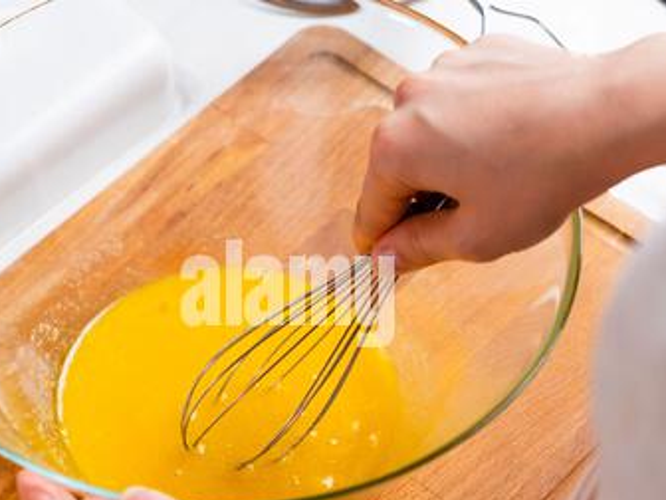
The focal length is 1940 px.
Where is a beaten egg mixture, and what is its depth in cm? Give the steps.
Location: (157, 385)
Opposite edges: (62, 381), (391, 445)
Size in the image = √((391 - 62)² + (445 - 381)²) = 335 px
Actual size ≈ 14.6 cm
Distance = focal length × actual size / size in the image = 1940 × 14.6 / 335 = 84.5 cm
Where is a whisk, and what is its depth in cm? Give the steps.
Location: (296, 352)
Opposite edges: (187, 449), (452, 205)
Size in the image = √((452 - 187)² + (449 - 205)²) = 360 px
Actual size ≈ 15.9 cm
Distance = focal length × actual size / size in the image = 1940 × 15.9 / 360 = 85.7 cm
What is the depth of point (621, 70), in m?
0.692
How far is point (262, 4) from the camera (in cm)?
96.9
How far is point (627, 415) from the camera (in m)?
0.548
